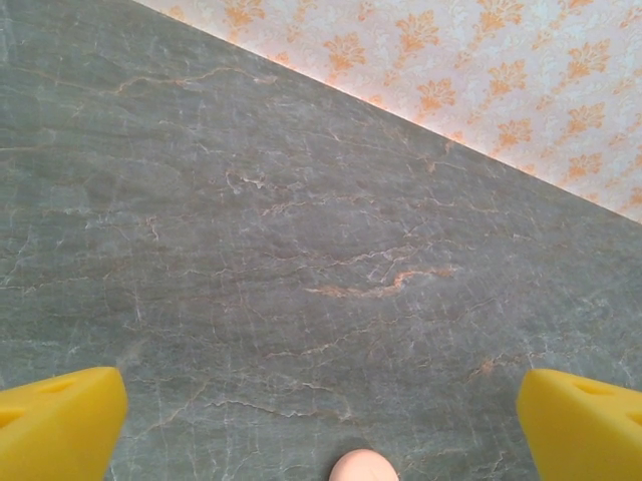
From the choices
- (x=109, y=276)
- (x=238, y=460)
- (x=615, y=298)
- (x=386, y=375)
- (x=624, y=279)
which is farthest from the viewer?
(x=624, y=279)

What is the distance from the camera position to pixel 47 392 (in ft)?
0.261

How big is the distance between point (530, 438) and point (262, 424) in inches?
8.14

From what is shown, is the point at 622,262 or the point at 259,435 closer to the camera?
the point at 259,435

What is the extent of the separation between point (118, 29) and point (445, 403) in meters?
0.497

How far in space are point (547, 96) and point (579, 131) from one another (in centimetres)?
8.9

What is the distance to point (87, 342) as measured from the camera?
249 mm

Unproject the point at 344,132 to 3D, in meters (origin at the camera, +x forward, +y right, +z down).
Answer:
(0.481, 0.035, -0.133)

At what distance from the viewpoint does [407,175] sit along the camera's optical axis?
484 millimetres

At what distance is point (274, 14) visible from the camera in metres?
0.487

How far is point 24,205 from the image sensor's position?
0.280 metres

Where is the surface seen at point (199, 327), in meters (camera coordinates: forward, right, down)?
(0.282, -0.084, 0.061)

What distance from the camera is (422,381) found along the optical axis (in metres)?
0.330

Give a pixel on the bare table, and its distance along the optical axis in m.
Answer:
(301, 251), 0.355 m

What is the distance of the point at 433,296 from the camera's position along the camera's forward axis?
390 millimetres

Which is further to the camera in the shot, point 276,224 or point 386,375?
point 276,224

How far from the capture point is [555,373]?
0.086 metres

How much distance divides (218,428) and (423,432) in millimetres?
159
